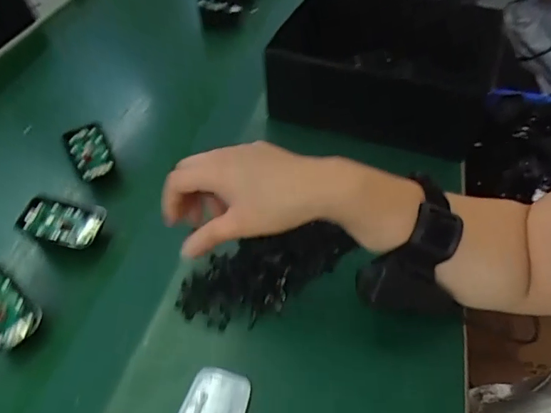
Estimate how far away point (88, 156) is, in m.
0.472
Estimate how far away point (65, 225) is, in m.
0.407
